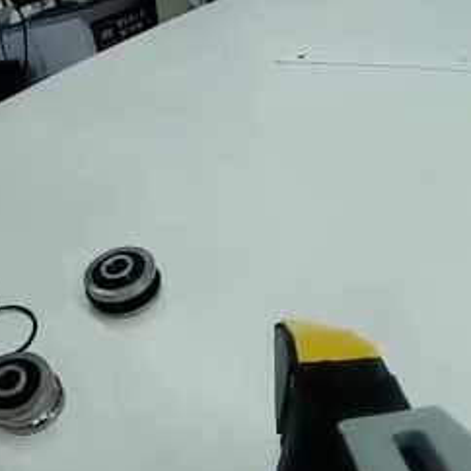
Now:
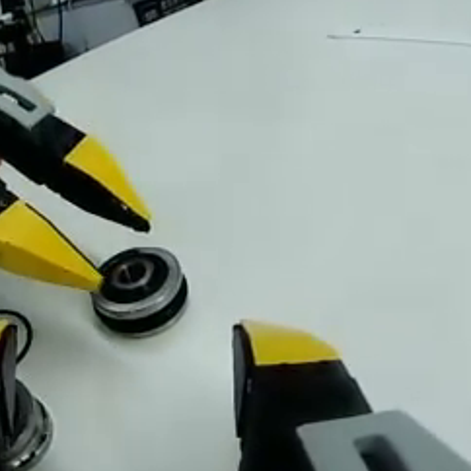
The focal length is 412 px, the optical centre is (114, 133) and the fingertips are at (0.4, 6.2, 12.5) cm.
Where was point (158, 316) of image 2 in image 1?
[138, 299]
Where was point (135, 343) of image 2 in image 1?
[122, 321]
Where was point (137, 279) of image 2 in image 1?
[120, 270]
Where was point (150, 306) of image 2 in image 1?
[131, 291]
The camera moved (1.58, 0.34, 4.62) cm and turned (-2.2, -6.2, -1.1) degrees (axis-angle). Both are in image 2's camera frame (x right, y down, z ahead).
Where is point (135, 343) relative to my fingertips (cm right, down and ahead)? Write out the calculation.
In image 1: (122, 321)
Lens distortion: too large to triangulate
Estimated depth ≈ 15.9 cm
Right of the camera ≈ 0.9 cm
Down from the camera ≈ 9.0 cm
From the fingertips = (right, down, depth) − fingertips = (0.9, 9.0, 15.9) − (0.4, 6.2, 12.5) = (0.5, 2.8, 3.4) cm
Would the fingertips close on that exact spot? no
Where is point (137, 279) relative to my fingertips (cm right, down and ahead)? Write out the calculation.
In image 1: (120, 270)
Lens distortion: small
Without the rotation = (120, 270) rotated by (2.2, 6.2, 1.1) degrees = (162, 254)
Parallax in x = 162 − 137 = 25 px
Pixels from centre = 162 − 114 = 48 px
Depth = (focal length × move right − pixels from centre × move ahead) / parallax = (412 × 1.58 − 48 × 4.62) / 25 = (650.96 − 221.76) / 25 = 429.2 / 25 = 17.2 cm
Right of the camera ≈ 1.0 cm
Down from the camera ≈ 6.4 cm
From the fingertips = (right, down, depth) − fingertips = (1.0, 6.4, 17.2) − (0.4, 6.2, 12.5) = (0.6, 0.2, 4.7) cm
Would the fingertips close on that exact spot? no
